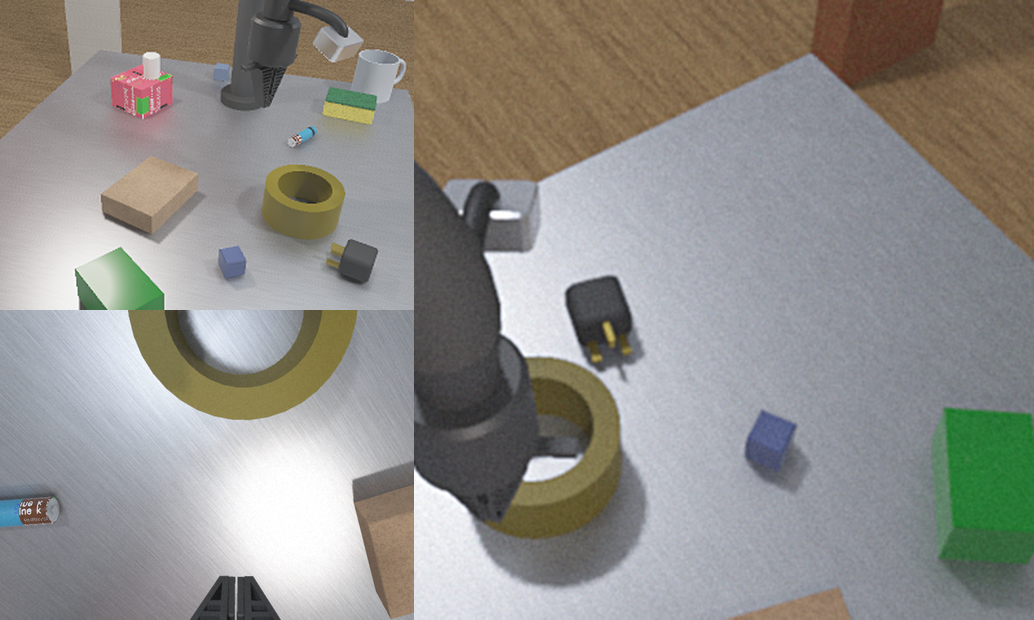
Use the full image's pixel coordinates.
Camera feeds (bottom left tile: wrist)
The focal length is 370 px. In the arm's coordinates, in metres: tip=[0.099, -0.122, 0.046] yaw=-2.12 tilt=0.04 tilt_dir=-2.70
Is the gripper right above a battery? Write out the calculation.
Battery: at (14, 513)
Going straight down, the gripper lands at: (232, 464)
Offset right in the picture ≈ -0.146 m
Offset up in the picture ≈ -0.028 m
Picture right, in the arm's axes = (cos(yaw), sin(yaw)) = (cos(-2.12), sin(-2.12)) = (-0.522, -0.853)
Picture up, in the arm's axes = (-sin(yaw), cos(yaw)) = (0.853, -0.522)
Move = offset right · picture right + offset up · picture up = -0.146 · (-0.522, -0.853) + (-0.028) · (0.853, -0.522) = (0.052, 0.139) m
New position = tip + move = (0.099, -0.122) + (0.052, 0.139) = (0.151, 0.017) m
Length of the move = √(0.052² + 0.139²) = 0.148 m
Lined up (within 0.02 m)? 0.148 ≥ 0.02, so no
